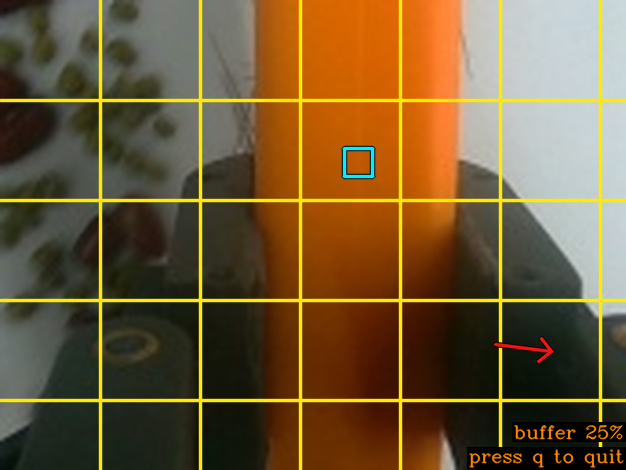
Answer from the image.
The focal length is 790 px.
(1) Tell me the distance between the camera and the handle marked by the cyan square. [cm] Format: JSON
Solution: {"result_cm": 7.4}
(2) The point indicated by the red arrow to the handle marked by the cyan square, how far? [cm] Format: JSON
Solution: {"result_cm": 2.4}
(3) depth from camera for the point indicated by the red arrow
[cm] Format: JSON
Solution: {"result_cm": 7.1}
